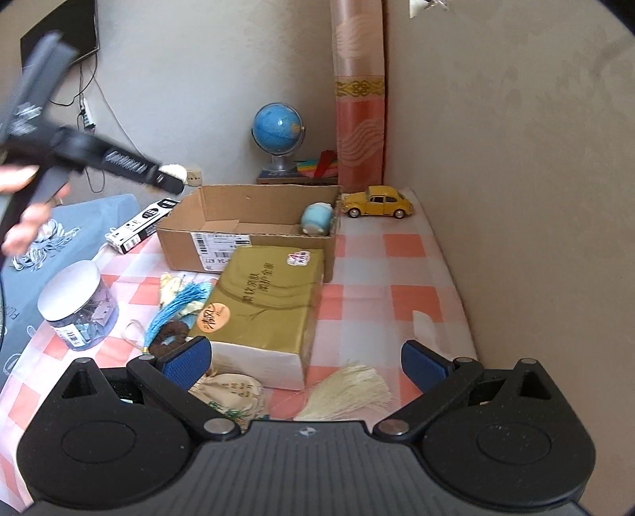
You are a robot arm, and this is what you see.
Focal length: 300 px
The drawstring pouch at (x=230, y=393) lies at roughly 22 cm from the camera.
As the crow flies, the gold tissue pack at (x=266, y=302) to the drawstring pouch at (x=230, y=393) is 8 cm.
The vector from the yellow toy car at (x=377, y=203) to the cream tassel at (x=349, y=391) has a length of 32 cm.
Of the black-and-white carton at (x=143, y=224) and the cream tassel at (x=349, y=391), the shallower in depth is the cream tassel.
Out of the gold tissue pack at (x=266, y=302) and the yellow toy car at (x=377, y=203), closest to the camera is the gold tissue pack.
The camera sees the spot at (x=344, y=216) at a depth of 48 cm.
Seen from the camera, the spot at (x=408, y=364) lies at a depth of 12 cm.
